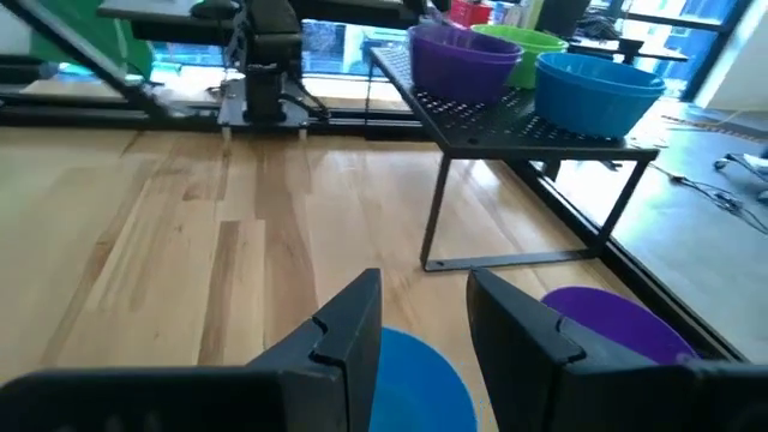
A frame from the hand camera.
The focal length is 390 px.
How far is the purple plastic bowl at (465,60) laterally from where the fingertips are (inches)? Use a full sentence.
Measured sideways from the fingers, the position of the purple plastic bowl at (465,60) is 2.3 in to the right.
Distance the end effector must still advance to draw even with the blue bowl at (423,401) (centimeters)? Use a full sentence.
Only counting the approach direction, the blue bowl at (423,401) is forward of the fingertip plane by 10.1 cm.
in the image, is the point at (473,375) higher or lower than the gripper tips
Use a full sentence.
The point at (473,375) is lower in the image.
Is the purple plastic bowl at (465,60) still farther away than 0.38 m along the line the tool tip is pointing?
no
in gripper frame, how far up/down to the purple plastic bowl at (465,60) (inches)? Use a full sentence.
The up/down move of the end effector in its own frame that lines it up with the purple plastic bowl at (465,60) is 2.6 in up.
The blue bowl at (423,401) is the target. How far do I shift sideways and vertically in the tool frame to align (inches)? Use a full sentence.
Aligning the claw with the blue bowl at (423,401) in the gripper frame takes 0.4 in to the right and 5.8 in down.
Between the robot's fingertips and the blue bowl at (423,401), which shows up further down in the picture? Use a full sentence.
The blue bowl at (423,401) is further down in the picture.
